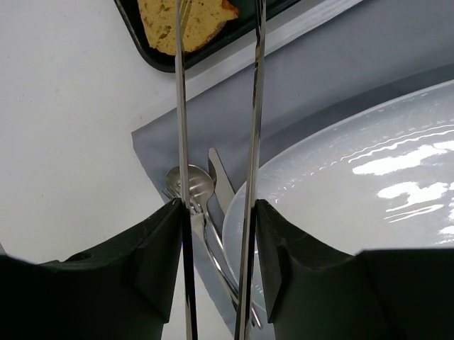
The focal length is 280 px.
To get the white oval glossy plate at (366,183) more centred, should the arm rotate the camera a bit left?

No

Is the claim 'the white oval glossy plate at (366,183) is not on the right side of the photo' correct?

No

